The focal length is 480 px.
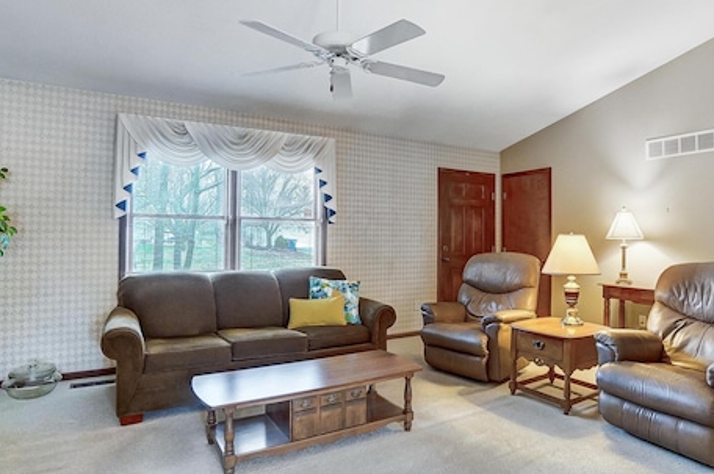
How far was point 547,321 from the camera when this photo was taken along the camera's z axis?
12.8 feet

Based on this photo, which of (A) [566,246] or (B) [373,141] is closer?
(A) [566,246]

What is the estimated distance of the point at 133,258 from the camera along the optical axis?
179 inches

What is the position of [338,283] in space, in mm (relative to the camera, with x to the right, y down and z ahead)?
(-159, 439, 4605)

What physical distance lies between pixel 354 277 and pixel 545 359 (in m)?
2.56

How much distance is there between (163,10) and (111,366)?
3033 millimetres

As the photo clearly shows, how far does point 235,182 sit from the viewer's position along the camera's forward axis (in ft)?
16.3

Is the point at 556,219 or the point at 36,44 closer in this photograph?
the point at 36,44

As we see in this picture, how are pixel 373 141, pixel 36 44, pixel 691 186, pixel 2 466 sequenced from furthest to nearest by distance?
pixel 373 141 > pixel 691 186 > pixel 36 44 > pixel 2 466

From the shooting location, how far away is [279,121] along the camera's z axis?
205 inches

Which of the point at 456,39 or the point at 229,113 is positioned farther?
the point at 229,113

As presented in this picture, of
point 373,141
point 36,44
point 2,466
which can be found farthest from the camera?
point 373,141

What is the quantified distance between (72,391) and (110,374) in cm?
46

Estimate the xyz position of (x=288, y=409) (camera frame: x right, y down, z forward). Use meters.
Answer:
(-0.38, 0.99, 2.85)

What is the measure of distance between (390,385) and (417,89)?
2.79 metres

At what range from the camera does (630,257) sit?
16.3 ft

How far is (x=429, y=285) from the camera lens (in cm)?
617

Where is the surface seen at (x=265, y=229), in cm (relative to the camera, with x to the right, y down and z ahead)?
(-94, -9, 513)

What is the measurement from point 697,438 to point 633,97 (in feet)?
12.2

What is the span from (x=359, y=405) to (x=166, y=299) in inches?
77.7

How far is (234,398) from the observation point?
8.49 feet

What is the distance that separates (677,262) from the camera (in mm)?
4558

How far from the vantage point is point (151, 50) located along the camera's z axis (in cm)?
377
